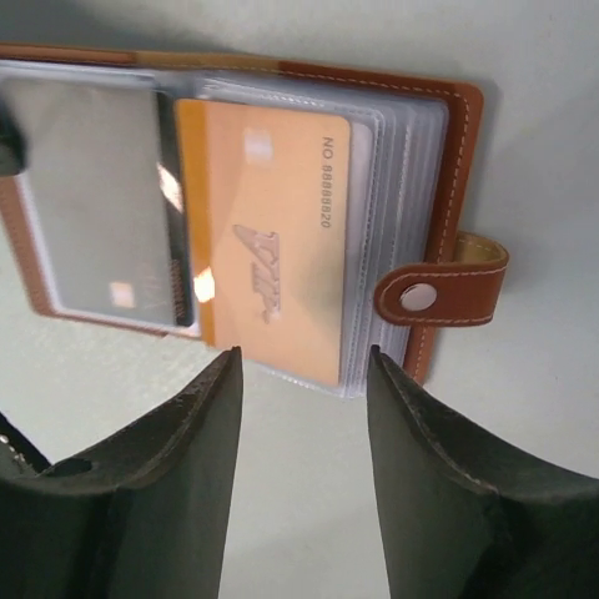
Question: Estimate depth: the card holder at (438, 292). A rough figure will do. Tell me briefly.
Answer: About 6 inches from the camera.

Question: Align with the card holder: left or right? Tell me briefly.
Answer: My answer: right.

